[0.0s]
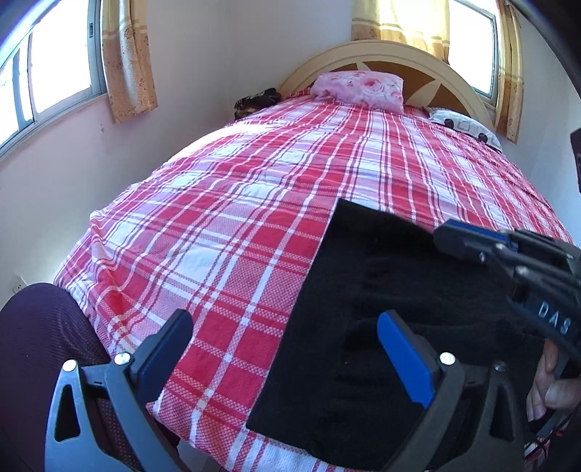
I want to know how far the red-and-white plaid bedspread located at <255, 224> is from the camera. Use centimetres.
28.6 cm
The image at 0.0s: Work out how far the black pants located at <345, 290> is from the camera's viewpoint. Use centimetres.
20.8 cm
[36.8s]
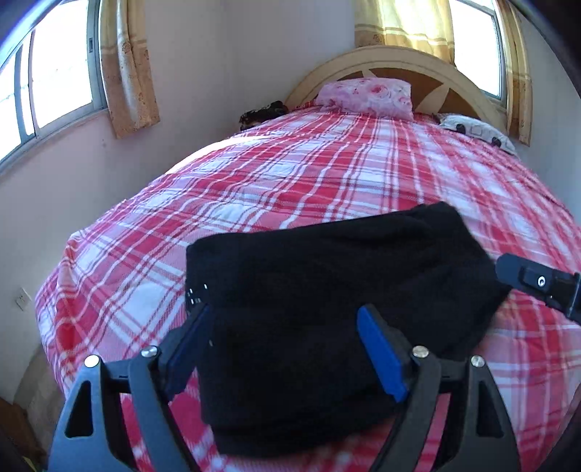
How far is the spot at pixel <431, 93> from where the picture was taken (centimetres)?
102.8 cm
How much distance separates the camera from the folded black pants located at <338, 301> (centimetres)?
14.0 cm
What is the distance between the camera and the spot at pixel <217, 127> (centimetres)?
152.0 cm
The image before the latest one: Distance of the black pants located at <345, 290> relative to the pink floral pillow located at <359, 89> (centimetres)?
124.7 cm
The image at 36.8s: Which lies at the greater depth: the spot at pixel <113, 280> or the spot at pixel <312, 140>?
the spot at pixel <312, 140>
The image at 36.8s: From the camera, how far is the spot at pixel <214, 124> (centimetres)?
148.6 cm
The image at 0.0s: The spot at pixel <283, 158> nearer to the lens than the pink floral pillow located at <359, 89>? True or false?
true
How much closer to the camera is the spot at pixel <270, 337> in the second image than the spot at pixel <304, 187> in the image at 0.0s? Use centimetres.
23.5 cm
